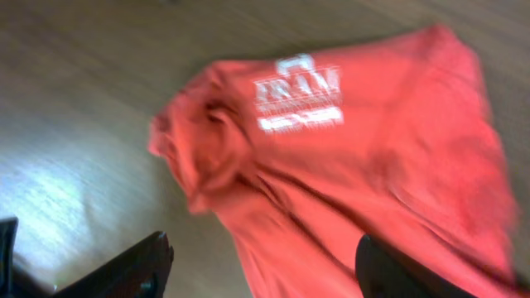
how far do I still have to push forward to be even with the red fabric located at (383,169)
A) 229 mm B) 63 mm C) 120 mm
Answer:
A)
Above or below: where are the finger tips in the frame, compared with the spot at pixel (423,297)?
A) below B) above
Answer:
B)
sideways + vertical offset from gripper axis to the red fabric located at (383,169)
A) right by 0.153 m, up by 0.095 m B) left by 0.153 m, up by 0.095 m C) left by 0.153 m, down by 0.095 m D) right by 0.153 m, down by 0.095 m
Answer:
D)
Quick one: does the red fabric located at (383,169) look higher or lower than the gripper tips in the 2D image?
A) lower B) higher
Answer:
B)
